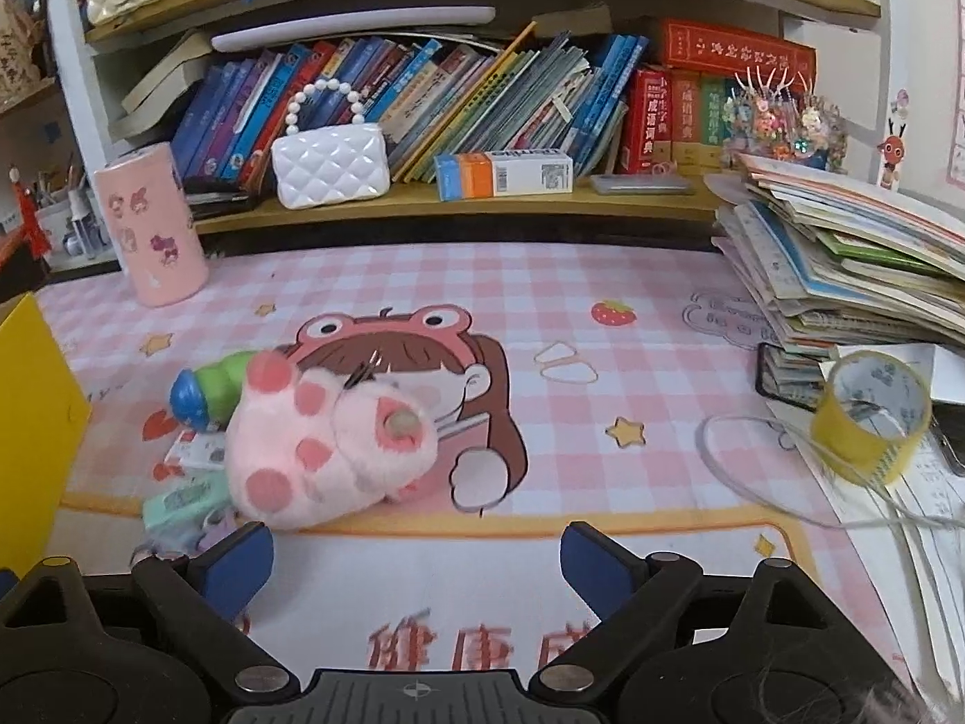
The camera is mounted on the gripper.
(1) Looking at the gripper camera image, is the pink plush narrower than 2 inches?
Solution: No
(2) Would moving the pink plush left or right bring it to the horizontal centre of the image?
Solution: right
